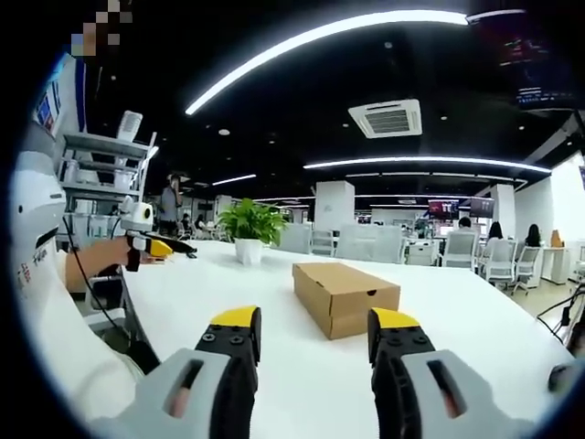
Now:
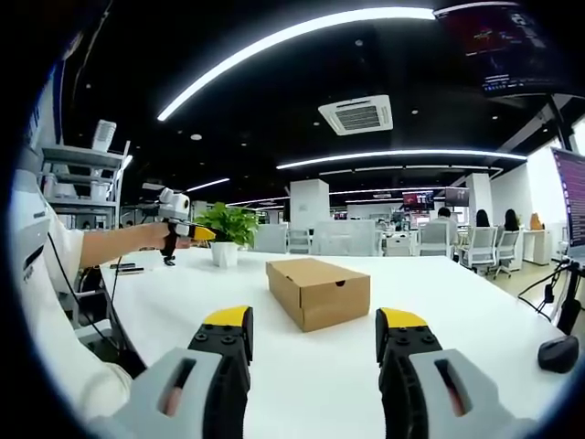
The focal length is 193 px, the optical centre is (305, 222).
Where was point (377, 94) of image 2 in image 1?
[407, 98]
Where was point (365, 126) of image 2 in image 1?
[394, 130]
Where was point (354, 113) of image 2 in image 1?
[383, 117]
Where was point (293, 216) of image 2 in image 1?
[318, 216]
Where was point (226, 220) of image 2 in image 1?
[252, 217]
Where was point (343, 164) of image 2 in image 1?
[370, 167]
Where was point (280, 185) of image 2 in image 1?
[306, 184]
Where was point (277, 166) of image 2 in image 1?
[304, 166]
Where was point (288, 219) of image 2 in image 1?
[312, 219]
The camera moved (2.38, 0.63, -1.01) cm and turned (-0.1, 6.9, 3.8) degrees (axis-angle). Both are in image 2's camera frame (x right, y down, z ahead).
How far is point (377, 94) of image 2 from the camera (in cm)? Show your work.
Same point in image 1: (407, 98)
Lens distortion: too large to triangulate
Estimated depth ≈ 186.6 cm
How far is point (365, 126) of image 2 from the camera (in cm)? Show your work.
Same point in image 1: (394, 130)
Lens distortion: too large to triangulate
Estimated depth ≈ 263.6 cm
